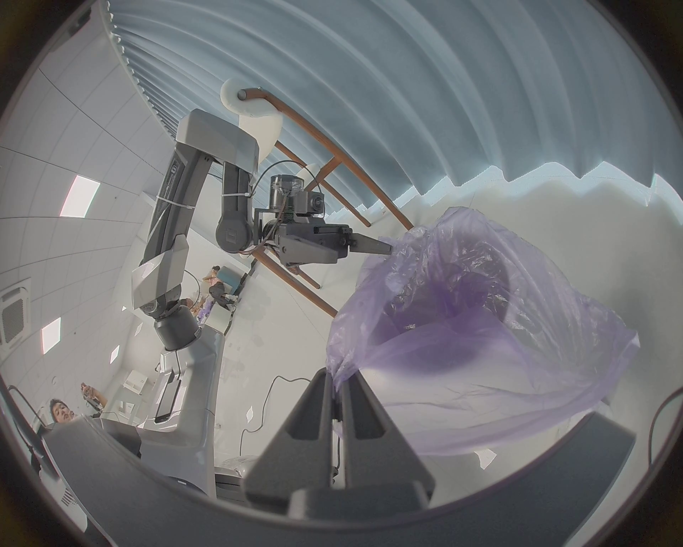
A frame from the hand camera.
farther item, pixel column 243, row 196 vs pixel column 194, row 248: pixel column 194, row 248
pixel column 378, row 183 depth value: 830 mm
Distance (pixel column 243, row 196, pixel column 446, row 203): 670 mm
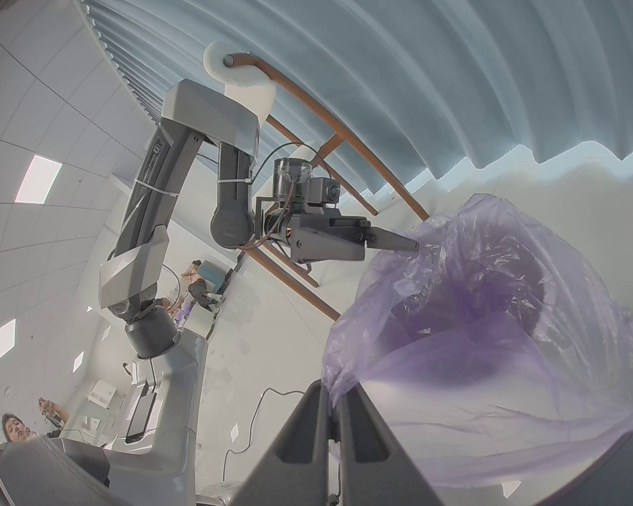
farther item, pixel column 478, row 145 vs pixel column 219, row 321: pixel column 219, row 321
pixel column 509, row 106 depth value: 349 mm
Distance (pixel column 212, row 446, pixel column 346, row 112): 1795 mm
